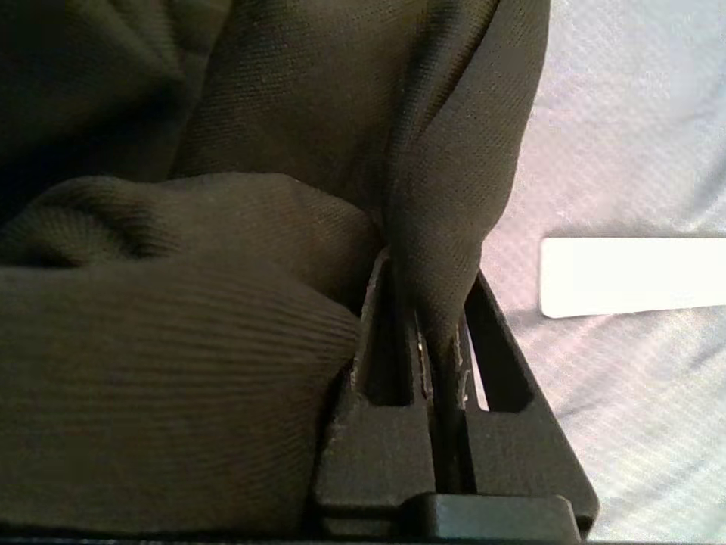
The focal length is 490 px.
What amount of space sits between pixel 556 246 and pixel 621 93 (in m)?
0.115

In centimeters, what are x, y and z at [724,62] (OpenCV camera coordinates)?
(26.6, -15.5, 34.5)

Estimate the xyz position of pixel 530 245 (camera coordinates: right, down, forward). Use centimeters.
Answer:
(10.0, -1.6, 28.7)

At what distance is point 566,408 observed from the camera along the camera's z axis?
295 millimetres

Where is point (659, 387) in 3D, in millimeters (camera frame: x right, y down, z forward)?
(205, 80, 326)

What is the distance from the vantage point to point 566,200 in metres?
0.297

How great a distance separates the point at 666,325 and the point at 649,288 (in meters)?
0.031

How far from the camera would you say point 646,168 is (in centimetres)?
32.1

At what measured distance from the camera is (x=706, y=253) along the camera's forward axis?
13.46 inches

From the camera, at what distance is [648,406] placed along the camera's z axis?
0.321m

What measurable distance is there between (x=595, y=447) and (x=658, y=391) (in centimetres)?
6.6

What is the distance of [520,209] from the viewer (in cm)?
28.4

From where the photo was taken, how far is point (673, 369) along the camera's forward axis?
1.086 feet

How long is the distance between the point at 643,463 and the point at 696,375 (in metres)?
0.078

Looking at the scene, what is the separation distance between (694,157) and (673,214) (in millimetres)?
46

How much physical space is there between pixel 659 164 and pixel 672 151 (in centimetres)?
1.7

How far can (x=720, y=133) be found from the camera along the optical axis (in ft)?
1.134

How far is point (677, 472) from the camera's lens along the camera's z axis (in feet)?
1.081
